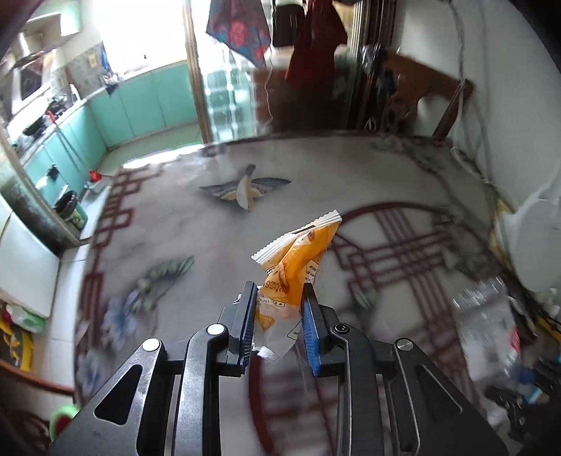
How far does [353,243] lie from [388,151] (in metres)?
0.266

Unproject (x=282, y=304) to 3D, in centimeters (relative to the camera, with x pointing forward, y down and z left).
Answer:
(10.8, 3.8, -0.3)

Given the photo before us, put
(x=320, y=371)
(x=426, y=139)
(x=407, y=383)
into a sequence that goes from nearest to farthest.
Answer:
(x=407, y=383) → (x=320, y=371) → (x=426, y=139)

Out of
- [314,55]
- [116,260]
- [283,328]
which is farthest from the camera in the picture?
[314,55]

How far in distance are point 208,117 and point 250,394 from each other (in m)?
0.964

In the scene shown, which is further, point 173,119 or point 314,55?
point 173,119

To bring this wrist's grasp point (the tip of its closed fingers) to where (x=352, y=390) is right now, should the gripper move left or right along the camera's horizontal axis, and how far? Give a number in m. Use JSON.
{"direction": "right", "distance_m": 0.022}

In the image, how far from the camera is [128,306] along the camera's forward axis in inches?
7.94

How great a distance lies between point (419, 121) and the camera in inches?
21.52

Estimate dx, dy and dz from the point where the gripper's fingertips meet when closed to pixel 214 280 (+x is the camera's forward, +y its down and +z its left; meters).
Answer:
(0.097, 0.021, 0.068)

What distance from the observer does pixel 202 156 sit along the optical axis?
1.197 feet

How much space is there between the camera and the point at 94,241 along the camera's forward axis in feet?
0.832

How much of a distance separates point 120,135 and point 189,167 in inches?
95.66

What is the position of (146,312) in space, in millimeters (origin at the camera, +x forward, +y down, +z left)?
(200, 94, 149)

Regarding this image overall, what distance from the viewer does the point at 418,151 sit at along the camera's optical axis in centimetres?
40.0

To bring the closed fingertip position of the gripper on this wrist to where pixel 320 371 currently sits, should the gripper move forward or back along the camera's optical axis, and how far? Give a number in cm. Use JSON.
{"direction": "back", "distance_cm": 6.6}

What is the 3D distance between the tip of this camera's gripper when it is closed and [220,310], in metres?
0.108

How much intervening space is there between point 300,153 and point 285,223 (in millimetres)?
163

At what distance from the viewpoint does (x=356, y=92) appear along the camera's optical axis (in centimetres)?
76.2

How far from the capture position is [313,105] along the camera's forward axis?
0.820 metres

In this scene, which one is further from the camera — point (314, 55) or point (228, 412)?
point (314, 55)

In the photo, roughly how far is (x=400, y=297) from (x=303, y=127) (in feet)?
2.939

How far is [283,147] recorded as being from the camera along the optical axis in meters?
0.379

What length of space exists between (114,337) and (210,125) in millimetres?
907

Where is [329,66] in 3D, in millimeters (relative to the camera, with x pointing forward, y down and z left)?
(658, -658, -209)

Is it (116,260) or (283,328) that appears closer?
(283,328)

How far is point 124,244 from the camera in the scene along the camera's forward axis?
252mm
